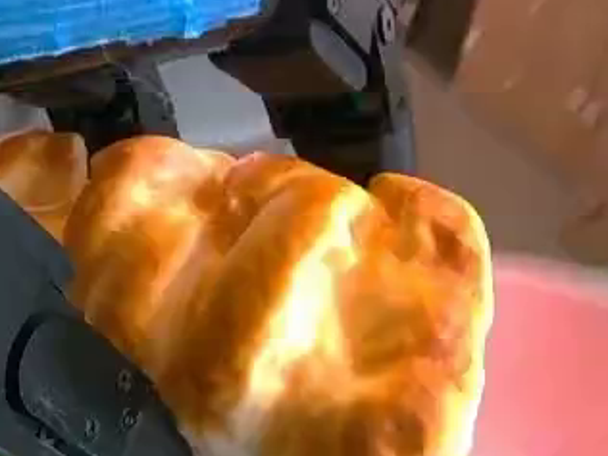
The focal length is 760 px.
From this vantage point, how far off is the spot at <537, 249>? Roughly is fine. 2.0 m
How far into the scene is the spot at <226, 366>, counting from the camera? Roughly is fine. 0.1 m
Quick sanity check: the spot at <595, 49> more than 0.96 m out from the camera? yes
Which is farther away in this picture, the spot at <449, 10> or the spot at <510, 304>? the spot at <449, 10>
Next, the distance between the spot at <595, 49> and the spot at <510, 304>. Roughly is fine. 2.0 m
